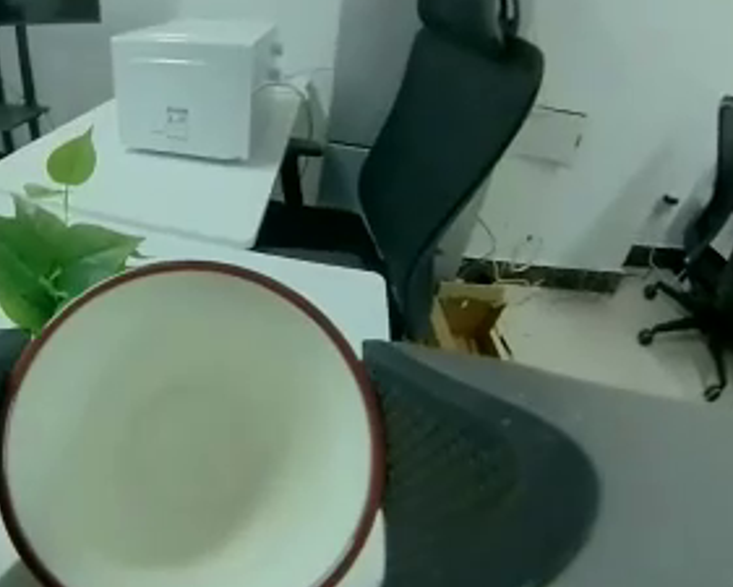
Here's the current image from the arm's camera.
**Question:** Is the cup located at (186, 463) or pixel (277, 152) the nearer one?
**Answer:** It's the cup located at (186, 463).

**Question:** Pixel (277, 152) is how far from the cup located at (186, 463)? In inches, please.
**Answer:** Around 31.9 in, point to point.

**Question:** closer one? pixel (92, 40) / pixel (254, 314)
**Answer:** pixel (254, 314)

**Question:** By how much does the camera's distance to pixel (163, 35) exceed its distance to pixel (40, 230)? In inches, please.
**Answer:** 12.8 in, approximately.

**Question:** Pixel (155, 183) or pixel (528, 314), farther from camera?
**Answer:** Pixel (528, 314), I'd say.

